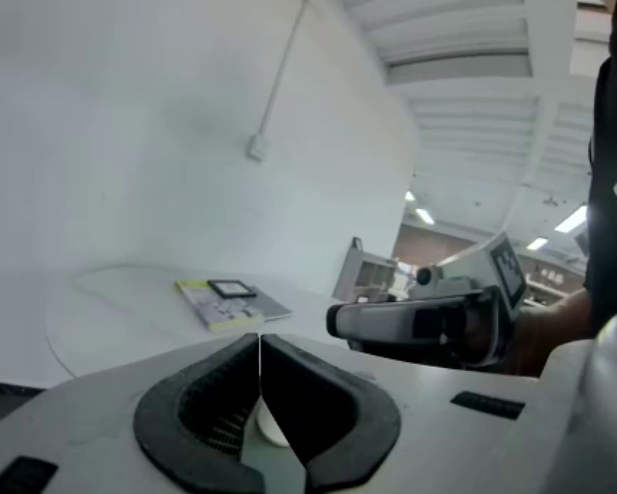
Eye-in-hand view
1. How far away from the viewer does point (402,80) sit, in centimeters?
146.6
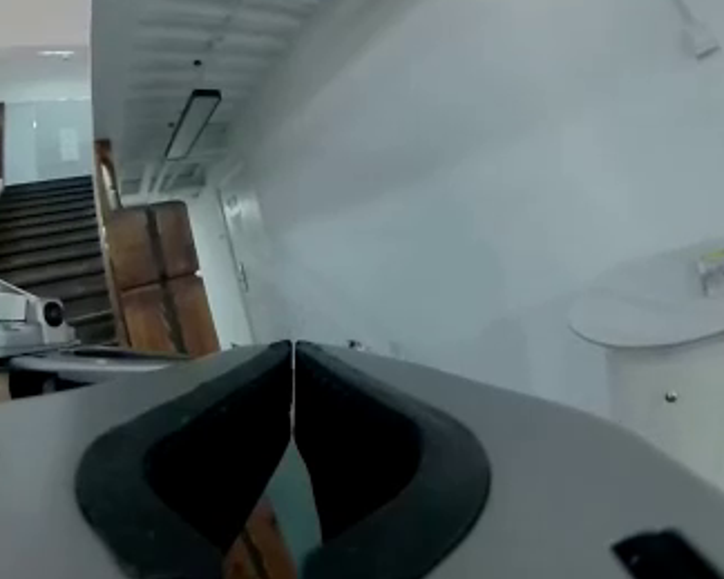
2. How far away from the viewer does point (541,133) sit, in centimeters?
113.3
